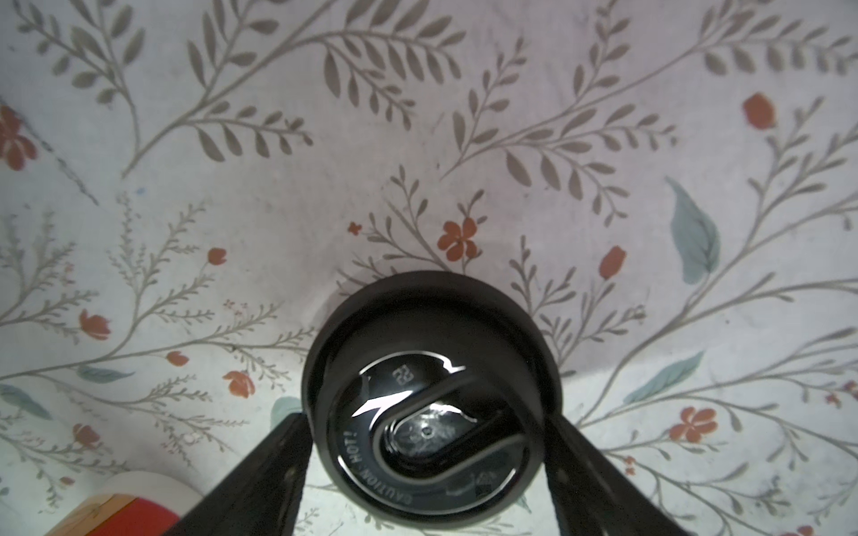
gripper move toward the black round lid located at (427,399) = 0.0 centimeters to the left, 1.6 centimeters up, 0.1 centimeters back
